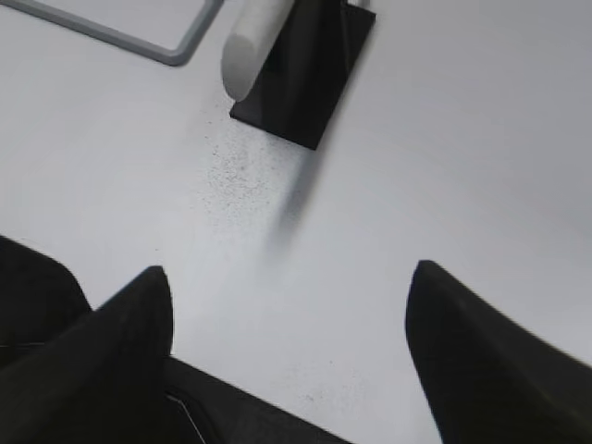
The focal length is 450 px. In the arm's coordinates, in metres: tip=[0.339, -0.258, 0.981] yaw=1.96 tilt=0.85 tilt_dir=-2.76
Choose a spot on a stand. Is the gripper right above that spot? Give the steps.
Stand: pixel (311, 79)
Where the gripper would land: (286, 366)
Offset right in the image ≈ 0.021 m
Offset up in the image ≈ 0.226 m
Image right, in the arm's axes = (cos(yaw), sin(yaw)) = (cos(1.96), sin(1.96)) = (-0.379, 0.925)
Image up, in the arm's axes = (-sin(yaw), cos(yaw)) = (-0.925, -0.379)
Move = offset right × image right + offset up × image up = 0.021 × (-0.379, 0.925) + 0.226 × (-0.925, -0.379) = (-0.217, -0.066) m
Target = tip + move = (0.339, -0.258) + (-0.217, -0.066) = (0.122, -0.324) m
Distance to move = √((-0.217)² + (-0.066)²) = 0.227 m
Lined up (within 0.02 m)? 0.227 ≥ 0.02, so no
